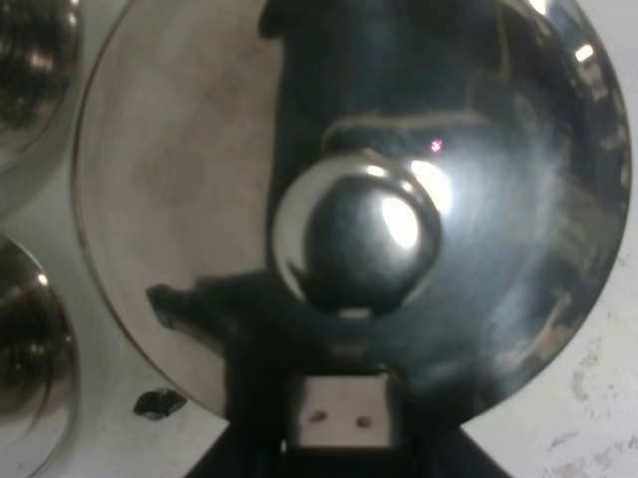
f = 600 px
If I drew a straight line from the spot at column 581, row 449 to the spot at column 60, row 113, how long would it be?
[A] 4.7 centimetres [B] 2.4 centimetres [C] 18.6 centimetres [D] 9.4 centimetres
C
I want to know how far the spot at column 26, row 347 is from the camera.
[A] 5.8 centimetres [B] 3.2 centimetres [C] 19.3 centimetres [D] 10.6 centimetres
C
what is distance of the spot at column 123, row 385 to the camera
[A] 31.4 centimetres [B] 50.4 centimetres [C] 12.2 centimetres [D] 19.6 centimetres
D
What's the distance from my viewpoint to the spot at column 581, row 449?
[A] 6.7 centimetres [B] 10.8 centimetres [C] 17.4 centimetres
C
How far away from the viewer does the spot at column 26, row 217 sit?
[A] 19.6 centimetres [B] 36.7 centimetres
A
How far is the spot at column 611, row 338 from me, looking through this camera?
[A] 28.5 centimetres [B] 17.1 centimetres [C] 6.1 centimetres [D] 10.2 centimetres
B
depth of the spot at column 34, row 84
[A] 73.2 centimetres [B] 19.0 centimetres [C] 37.3 centimetres
B
